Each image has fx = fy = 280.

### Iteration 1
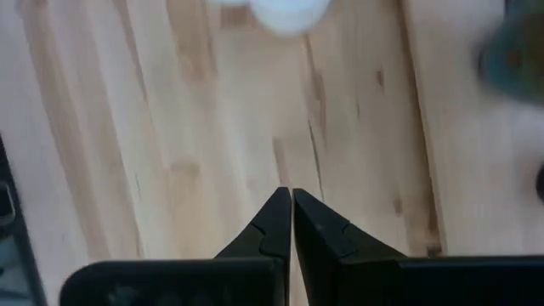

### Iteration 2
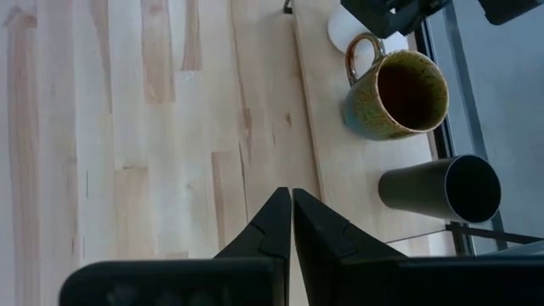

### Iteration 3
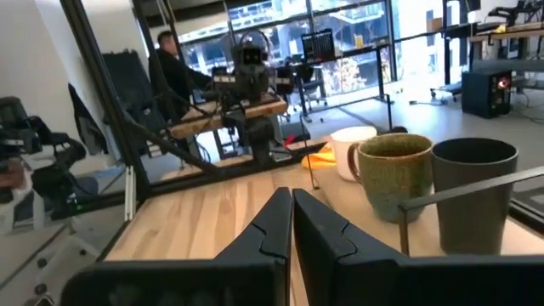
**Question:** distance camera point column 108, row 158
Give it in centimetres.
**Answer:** Maybe 369.3 cm.

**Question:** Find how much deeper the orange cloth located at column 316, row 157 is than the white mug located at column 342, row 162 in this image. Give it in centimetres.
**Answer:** by 21.8 cm

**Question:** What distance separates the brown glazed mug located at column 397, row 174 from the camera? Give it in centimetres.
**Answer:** 37.0 cm or so.

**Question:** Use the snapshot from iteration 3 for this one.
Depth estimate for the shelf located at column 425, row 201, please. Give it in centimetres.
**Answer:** Roughly 22.2 cm from the viewpoint.

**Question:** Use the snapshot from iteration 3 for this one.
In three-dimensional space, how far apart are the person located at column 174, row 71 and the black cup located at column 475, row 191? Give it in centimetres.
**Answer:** It comes to 253.1 cm.

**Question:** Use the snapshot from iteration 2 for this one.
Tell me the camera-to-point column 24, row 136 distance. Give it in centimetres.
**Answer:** Point column 24, row 136 sits about 36.1 cm away.

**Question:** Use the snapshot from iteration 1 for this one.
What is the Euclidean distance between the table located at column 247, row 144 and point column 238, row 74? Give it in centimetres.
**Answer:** Somewhere around 7.9 cm.

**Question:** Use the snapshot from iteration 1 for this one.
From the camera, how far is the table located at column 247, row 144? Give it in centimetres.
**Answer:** The depth is 31.5 cm.

